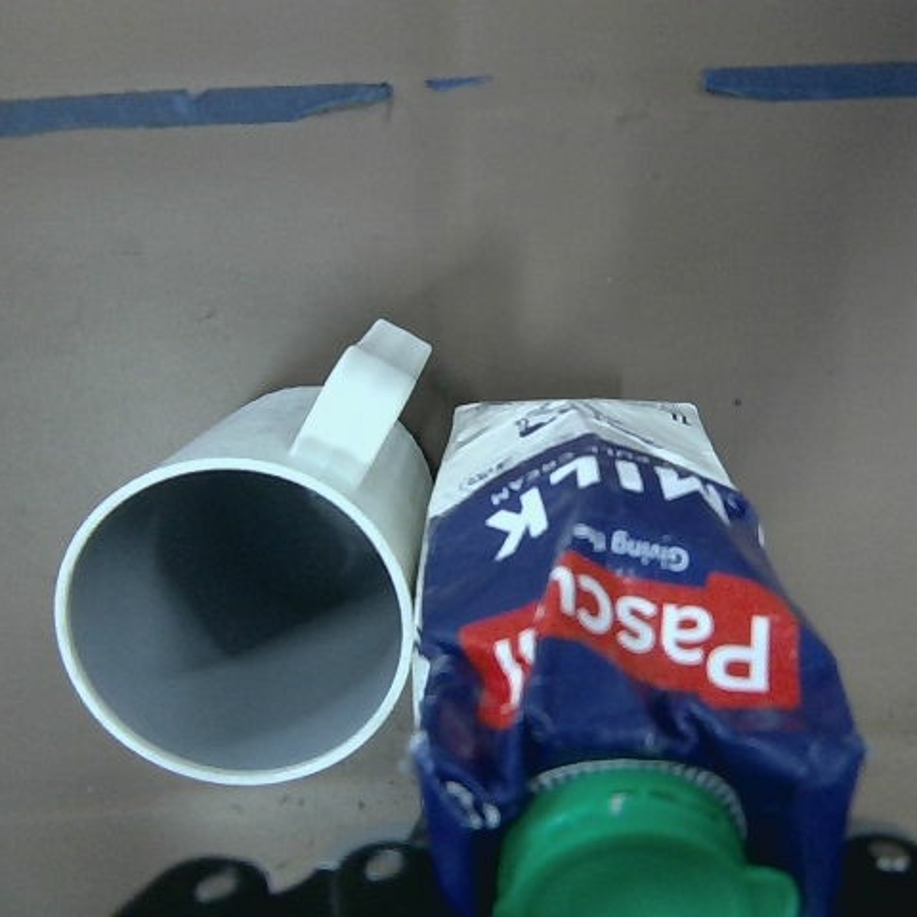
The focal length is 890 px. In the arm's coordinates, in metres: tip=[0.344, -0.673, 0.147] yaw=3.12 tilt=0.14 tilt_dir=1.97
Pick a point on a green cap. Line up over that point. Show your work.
Green cap: at (627, 841)
Spot straight below the gripper: (548, 532)
Gap right in the image: about -0.003 m
Gap up in the image: about 0.024 m (measured in the arm's xy plane; from this camera angle, the point appears below the landing spot)
Image right, in the arm's axes = (cos(yaw), sin(yaw)) = (cos(3.12), sin(3.12)) = (-1.000, 0.022)
Image up, in the arm's axes = (-sin(yaw), cos(yaw)) = (-0.022, -1.000)
Move = gap right * image right + gap up * image up = -0.003 * (-1.000, 0.022) + 0.024 * (-0.022, -1.000) = (0.002, -0.024) m
New position = tip + move = (0.344, -0.673) + (0.002, -0.024) = (0.346, -0.697) m
Length of the move = sqrt(0.002^2 + (-0.024)^2) = 0.024 m
Lined up before the move (within 0.02 m)? 0.024 >= 0.02, so no
